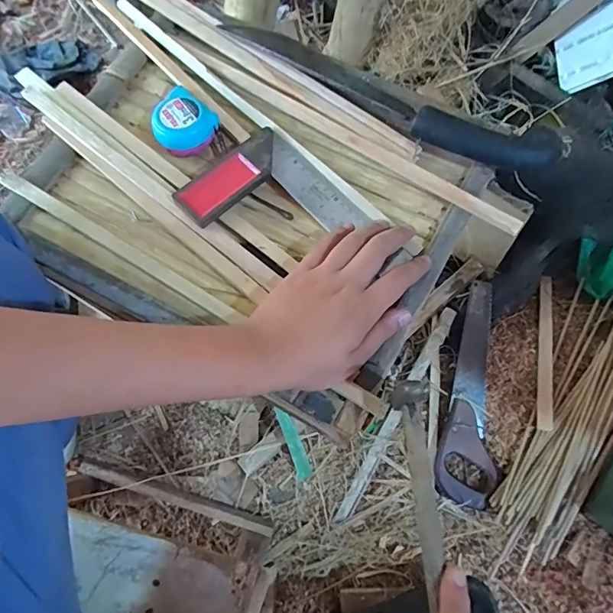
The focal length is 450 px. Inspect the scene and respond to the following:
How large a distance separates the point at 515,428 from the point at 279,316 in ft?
1.727

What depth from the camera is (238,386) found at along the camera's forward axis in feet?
1.090

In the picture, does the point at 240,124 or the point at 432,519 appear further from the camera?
the point at 240,124

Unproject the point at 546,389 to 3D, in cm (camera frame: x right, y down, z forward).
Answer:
(37.7, 13.1, 71.4)

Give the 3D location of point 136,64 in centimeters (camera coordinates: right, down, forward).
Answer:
(-18.1, -25.8, 48.3)

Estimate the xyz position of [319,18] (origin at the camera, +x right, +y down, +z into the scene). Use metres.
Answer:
(0.028, -0.643, 1.014)

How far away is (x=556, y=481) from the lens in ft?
2.183

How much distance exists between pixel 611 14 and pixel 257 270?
28.66 inches

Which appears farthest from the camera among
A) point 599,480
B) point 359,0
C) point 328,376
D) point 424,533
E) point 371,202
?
point 359,0

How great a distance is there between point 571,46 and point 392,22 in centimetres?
30.7

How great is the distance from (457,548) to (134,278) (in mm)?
611

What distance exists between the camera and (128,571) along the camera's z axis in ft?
1.639

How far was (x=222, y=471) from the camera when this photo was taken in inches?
27.58

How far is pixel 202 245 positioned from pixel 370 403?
8.12 inches

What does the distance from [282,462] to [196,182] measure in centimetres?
46.8

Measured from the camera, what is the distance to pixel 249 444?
2.397 feet

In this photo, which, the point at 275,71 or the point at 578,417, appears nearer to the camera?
the point at 275,71

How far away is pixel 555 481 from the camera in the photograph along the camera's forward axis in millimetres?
665

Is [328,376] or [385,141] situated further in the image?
[385,141]

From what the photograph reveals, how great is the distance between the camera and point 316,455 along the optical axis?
720 millimetres

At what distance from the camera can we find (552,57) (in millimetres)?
762

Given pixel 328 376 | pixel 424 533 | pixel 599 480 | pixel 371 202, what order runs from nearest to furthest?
pixel 424 533, pixel 328 376, pixel 371 202, pixel 599 480

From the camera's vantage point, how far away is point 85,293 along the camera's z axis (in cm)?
41.9
